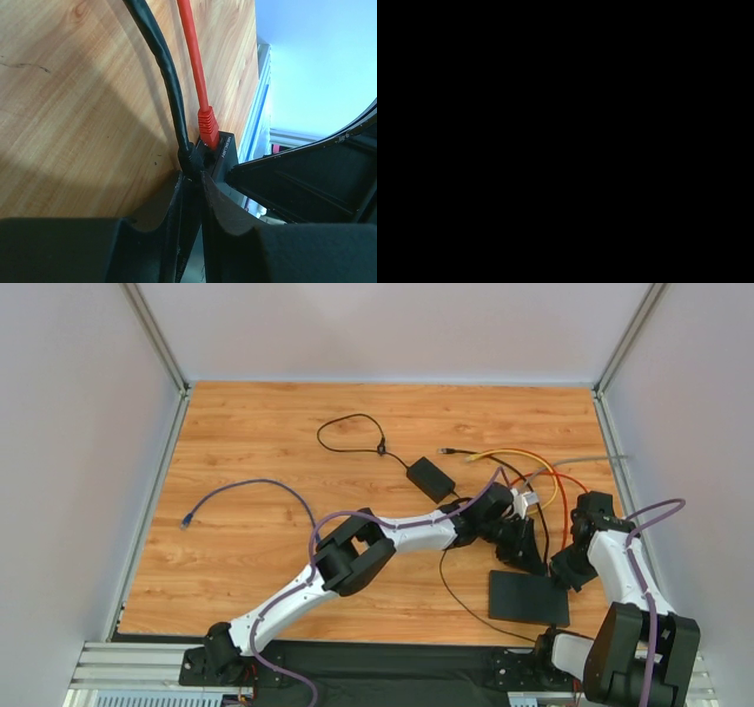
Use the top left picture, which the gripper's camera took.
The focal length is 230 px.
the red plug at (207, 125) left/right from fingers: Right 1 centimetre.
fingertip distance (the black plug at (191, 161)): 2 centimetres.
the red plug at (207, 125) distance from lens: 15 centimetres.
